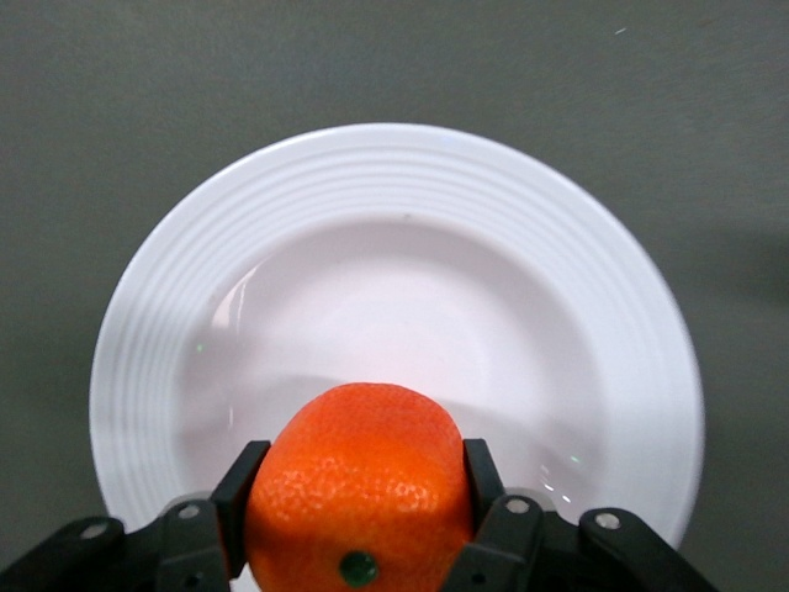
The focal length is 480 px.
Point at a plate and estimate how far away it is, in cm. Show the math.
Position in the image: (421, 258)
Edge pixels: (103, 322), (689, 338)
Size in pixels = √((689 − 103)² + (338 − 322)²) = 586 px
Physical size ≈ 20.4 cm
Distance = focal length × physical size / size in pixels = 480 × 20.4 / 586 = 16.7 cm
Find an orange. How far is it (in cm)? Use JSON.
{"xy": [360, 502], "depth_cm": 11.0}
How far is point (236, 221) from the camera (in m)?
0.168
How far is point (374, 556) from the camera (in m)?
0.108
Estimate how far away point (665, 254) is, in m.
0.190
